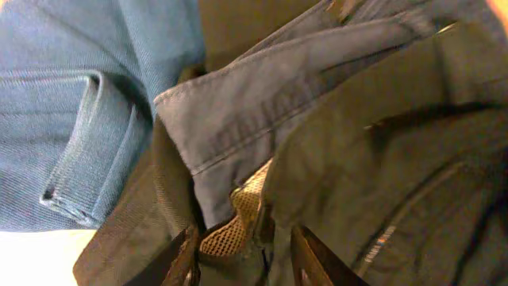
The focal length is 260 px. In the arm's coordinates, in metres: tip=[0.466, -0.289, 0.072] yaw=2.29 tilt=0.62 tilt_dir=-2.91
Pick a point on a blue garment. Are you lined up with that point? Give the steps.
Blue garment: pixel (96, 54)
Going straight down, the gripper lands at: (232, 222)
Offset right in the image ≈ -0.070 m
Offset up in the image ≈ 0.088 m
Image right, in the arm's axes = (cos(yaw), sin(yaw)) = (cos(2.29), sin(2.29)) = (-0.659, 0.752)
Image up, in the arm's axes = (-sin(yaw), cos(yaw)) = (-0.752, -0.659)
Move = offset right × image right + offset up × image up = -0.070 × (-0.659, 0.752) + 0.088 × (-0.752, -0.659) = (-0.020, -0.111) m
New position = tip + move = (0.466, -0.289) + (-0.020, -0.111) = (0.446, -0.400) m
Length of the move = √((-0.020)² + (-0.111)²) = 0.113 m
Lined up (within 0.02 m)? 0.113 ≥ 0.02, so no
